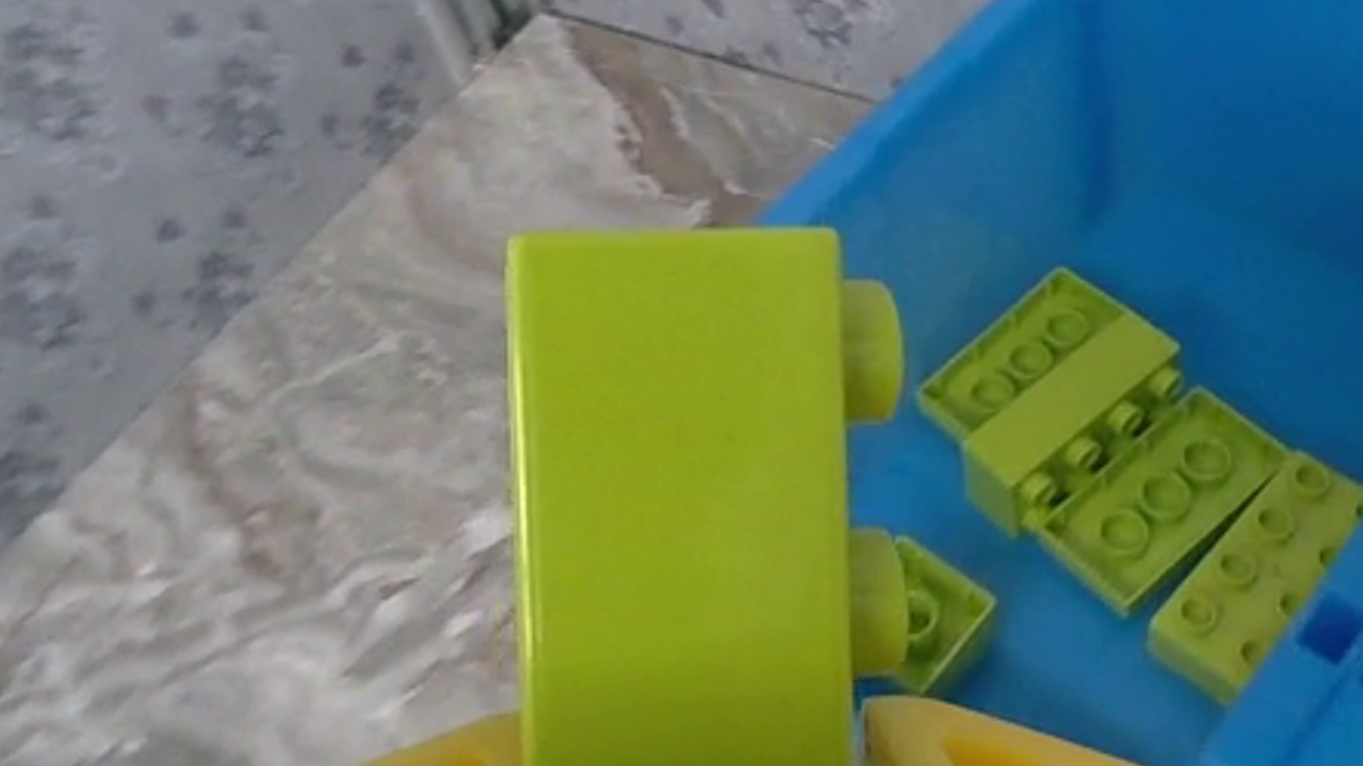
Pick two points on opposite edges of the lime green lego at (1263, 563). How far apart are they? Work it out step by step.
Actual span: about 6.5 cm
Endpoints: (1183, 674), (1332, 470)
Span in pixels = sqrt((1332 - 1183)^2 + (674 - 470)^2) = 253 px
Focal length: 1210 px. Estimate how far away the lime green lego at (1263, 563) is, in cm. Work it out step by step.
Distance from the camera = focal length * actual span / span in pixels = 1210 * 6.5 / 253 = 31.1 cm
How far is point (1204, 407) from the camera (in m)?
0.336
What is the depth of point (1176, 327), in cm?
36.6
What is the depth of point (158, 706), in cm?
37.7
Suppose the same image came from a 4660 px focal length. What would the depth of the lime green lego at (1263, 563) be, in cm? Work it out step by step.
Distance from the camera = focal length * actual span / span in pixels = 4660 * 6.5 / 253 = 119.7 cm
